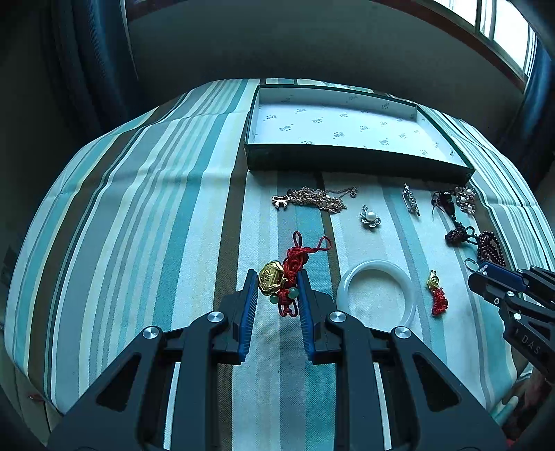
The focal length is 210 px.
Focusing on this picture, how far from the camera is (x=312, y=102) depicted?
344 millimetres

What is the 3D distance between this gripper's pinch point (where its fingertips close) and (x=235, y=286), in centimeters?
4.4

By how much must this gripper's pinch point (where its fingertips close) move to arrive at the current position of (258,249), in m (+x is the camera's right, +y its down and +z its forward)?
(-0.016, -0.014, 0.046)

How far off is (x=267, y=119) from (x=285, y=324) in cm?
28.6

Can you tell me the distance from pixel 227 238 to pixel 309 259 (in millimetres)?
72

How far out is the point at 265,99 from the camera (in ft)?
1.12

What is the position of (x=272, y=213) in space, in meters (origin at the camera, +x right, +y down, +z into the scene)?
(-0.005, -0.011, 0.199)

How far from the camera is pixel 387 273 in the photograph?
16.3 centimetres

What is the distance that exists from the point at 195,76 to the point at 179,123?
1.798 feet

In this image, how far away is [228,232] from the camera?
0.609 feet

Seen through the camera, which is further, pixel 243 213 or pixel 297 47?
pixel 297 47

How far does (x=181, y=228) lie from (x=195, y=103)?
364mm

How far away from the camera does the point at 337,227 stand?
189 mm

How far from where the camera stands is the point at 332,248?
17.7 cm

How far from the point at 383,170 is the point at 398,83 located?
746 millimetres

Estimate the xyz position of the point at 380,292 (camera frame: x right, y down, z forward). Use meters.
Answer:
(0.083, 0.055, 0.153)

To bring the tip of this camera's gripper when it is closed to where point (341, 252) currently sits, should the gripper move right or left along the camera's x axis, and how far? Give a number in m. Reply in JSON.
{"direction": "right", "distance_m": 0.054}

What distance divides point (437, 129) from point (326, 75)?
0.55m

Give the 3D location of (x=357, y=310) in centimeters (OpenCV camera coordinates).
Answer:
(6.1, 6.5, 14.6)

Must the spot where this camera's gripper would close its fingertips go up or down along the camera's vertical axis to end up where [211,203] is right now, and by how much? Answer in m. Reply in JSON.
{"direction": "up", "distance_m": 0.057}

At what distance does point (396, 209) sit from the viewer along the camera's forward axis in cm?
20.3

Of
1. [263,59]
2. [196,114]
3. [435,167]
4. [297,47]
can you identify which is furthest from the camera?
[263,59]

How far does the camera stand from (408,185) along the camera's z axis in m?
0.23

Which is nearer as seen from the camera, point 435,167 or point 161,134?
point 435,167

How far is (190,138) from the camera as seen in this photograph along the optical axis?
0.28 m

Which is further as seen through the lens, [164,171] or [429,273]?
[164,171]

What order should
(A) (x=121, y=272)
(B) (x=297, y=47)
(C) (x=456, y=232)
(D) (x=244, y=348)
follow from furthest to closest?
(B) (x=297, y=47), (C) (x=456, y=232), (A) (x=121, y=272), (D) (x=244, y=348)
